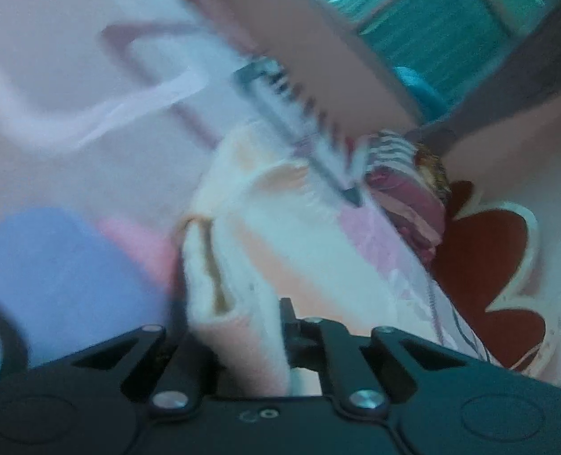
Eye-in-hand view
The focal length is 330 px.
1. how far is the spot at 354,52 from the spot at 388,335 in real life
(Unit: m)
around 1.984 m
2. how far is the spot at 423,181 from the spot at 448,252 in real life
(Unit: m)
around 0.439 m
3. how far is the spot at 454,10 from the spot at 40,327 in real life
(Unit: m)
around 2.369 m
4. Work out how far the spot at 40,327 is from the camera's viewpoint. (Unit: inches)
around 3.9 in
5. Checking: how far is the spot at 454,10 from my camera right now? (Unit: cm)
around 156.2 cm
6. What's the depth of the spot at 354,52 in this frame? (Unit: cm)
around 172.3 cm
